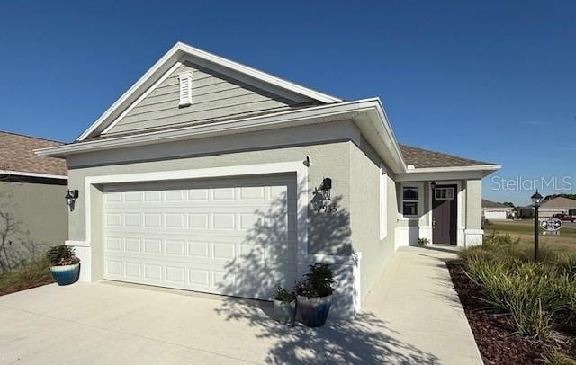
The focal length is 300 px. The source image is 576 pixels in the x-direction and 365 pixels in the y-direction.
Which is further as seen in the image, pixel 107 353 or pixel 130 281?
pixel 130 281

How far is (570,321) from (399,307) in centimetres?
238

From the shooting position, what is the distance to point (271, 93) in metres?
6.18

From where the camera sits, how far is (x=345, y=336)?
13.9 feet

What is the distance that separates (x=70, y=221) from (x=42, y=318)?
10.9 feet

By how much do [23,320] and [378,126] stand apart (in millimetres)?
6914

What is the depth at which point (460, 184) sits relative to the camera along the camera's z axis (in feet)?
41.3

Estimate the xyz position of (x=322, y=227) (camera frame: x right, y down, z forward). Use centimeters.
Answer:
(58, 76, 504)

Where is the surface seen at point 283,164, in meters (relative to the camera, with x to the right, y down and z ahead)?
(-0.07, -0.33, 5.38)

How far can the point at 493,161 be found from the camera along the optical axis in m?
11.9

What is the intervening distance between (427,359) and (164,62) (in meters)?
7.78

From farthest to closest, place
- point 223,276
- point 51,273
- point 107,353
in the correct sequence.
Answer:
point 51,273 > point 223,276 > point 107,353

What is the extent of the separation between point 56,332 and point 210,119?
15.1 ft

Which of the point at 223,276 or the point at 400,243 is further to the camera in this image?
the point at 400,243

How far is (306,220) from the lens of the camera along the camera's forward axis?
5.14m

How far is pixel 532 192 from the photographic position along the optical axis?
8898 millimetres

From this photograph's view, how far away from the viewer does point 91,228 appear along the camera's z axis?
7.42 metres

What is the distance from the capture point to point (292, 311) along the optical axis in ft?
15.2

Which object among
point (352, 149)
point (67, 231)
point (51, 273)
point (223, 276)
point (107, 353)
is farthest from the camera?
point (67, 231)

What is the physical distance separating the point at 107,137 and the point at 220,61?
3.73 m

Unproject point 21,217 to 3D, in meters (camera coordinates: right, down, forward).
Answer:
(-7.67, 1.00, 8.62)

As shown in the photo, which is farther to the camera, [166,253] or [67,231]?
[67,231]

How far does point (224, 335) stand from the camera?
426 centimetres
